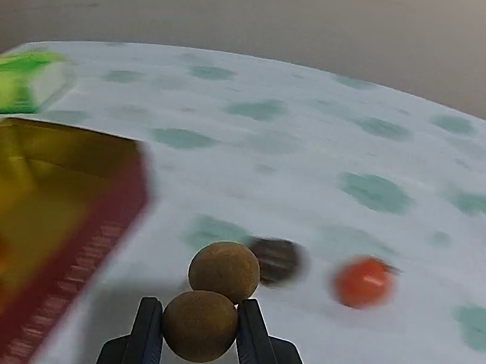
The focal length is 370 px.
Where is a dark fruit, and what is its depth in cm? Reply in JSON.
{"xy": [276, 257], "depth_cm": 21.3}
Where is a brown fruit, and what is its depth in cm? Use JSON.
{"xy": [198, 325], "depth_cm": 10.9}
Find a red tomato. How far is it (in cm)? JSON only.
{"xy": [363, 280], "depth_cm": 20.2}
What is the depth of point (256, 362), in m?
0.088
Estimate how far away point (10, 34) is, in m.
1.531
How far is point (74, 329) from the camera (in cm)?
21.1
